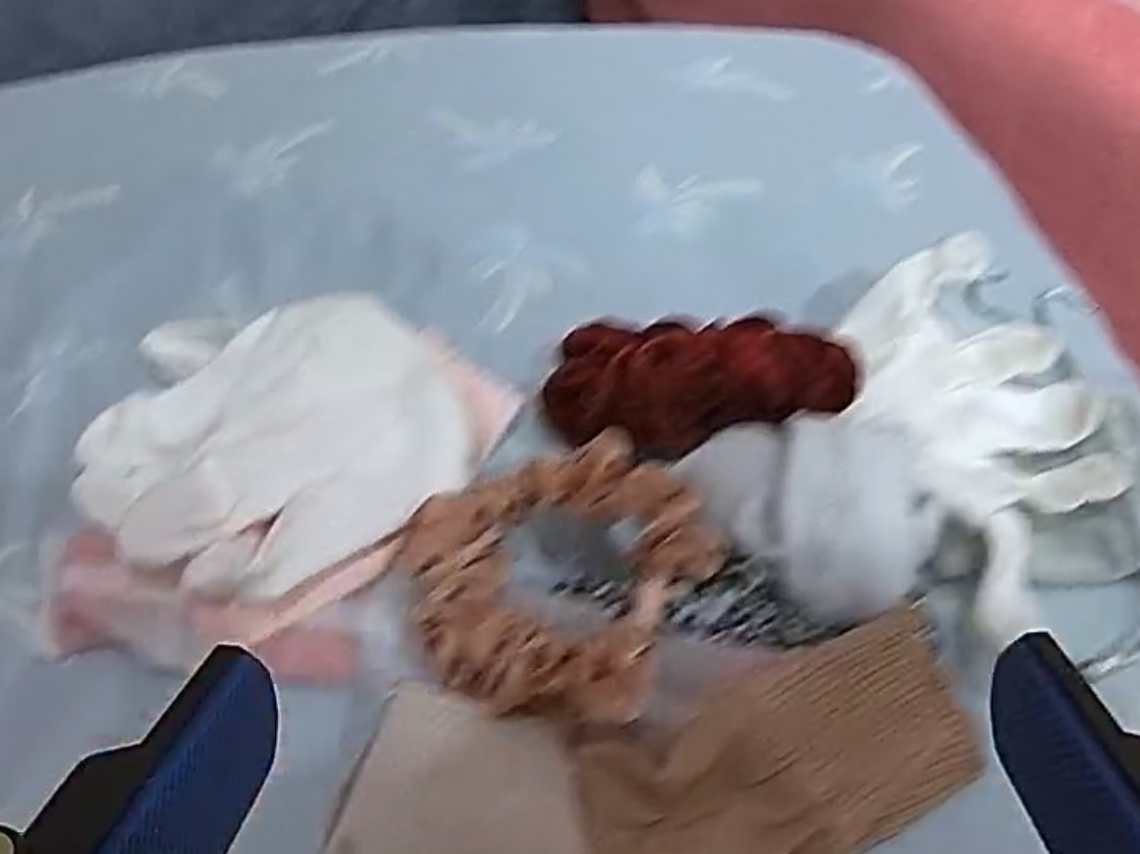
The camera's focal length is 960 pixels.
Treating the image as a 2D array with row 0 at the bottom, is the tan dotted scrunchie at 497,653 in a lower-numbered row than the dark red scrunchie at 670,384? Yes.
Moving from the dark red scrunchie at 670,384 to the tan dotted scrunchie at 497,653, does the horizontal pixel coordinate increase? No.
